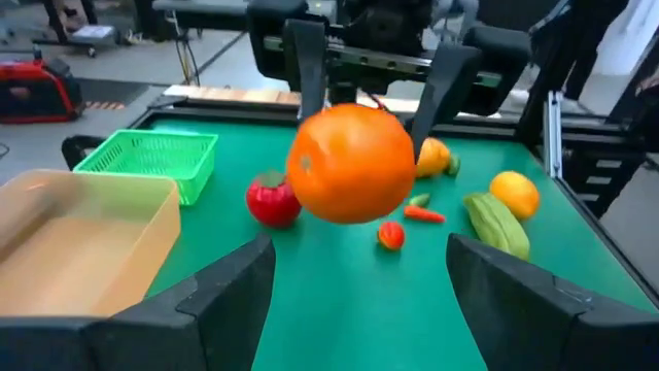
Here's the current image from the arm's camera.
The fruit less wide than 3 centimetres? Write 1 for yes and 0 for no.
0

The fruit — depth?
16.3 centimetres

